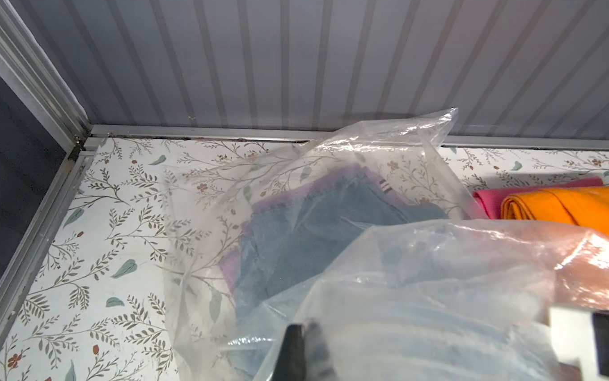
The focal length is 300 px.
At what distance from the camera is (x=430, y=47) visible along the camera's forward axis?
430 mm

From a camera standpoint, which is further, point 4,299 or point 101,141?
point 101,141

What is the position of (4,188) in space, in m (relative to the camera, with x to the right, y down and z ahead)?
(-0.432, -0.004, 0.425)

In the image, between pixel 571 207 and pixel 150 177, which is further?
pixel 150 177

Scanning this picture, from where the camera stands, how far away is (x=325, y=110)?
52.6 centimetres

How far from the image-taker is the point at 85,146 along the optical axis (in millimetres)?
515

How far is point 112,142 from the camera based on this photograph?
0.499 meters

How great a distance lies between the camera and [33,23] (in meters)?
0.393

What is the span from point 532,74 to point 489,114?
0.281ft

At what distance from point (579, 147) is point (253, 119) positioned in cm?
61.0

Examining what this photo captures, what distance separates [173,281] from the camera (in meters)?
0.396

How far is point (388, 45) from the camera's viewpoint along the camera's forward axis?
42.8 cm

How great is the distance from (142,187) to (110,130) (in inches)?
6.24

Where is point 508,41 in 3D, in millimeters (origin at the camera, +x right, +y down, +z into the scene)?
(295, -202, 424)

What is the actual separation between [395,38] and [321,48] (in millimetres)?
106

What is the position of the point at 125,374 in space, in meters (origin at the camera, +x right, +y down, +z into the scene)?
(-0.199, 0.189, 0.344)

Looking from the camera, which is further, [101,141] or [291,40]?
[101,141]

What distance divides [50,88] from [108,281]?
0.306m

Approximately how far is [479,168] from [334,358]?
48.3 centimetres

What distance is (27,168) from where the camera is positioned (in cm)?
46.0

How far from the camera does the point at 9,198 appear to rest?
0.432 m
